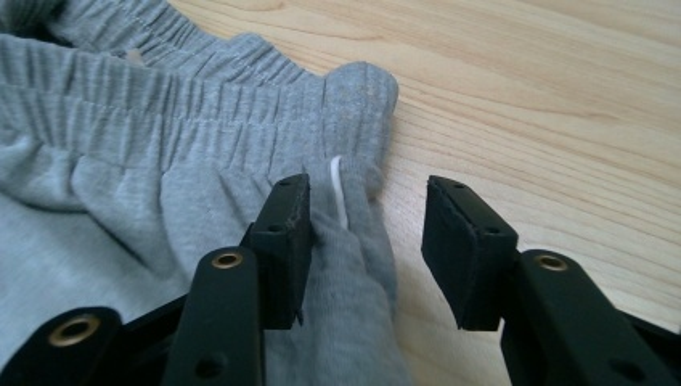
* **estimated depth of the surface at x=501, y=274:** 2.8 in
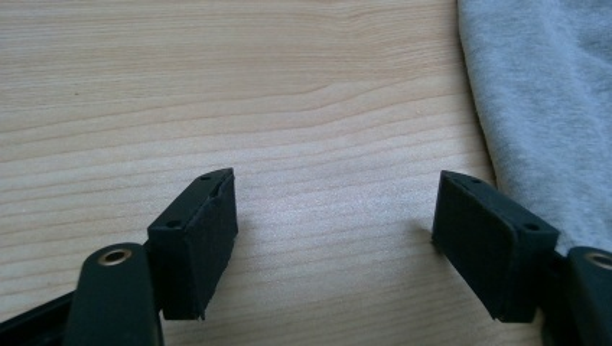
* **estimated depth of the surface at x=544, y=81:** 5.1 in
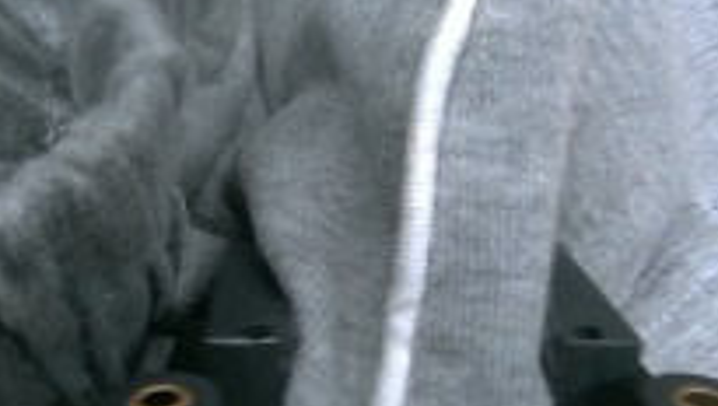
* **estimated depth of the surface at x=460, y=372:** 2.9 in
